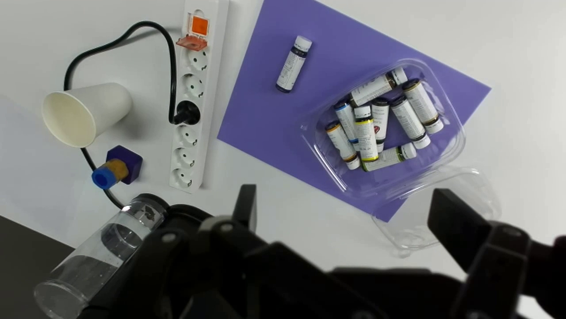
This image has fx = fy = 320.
Is the white table at <305, 213> or the purple mat at <254, 97> the nearer one?
purple mat
What's the distance from my viewpoint to the plastic box at <338, 180> (cm)? Roughly is fine.
55
Would the white cup at <93, 113> make it through a 4 cm-wide passage? (Y/N)
N
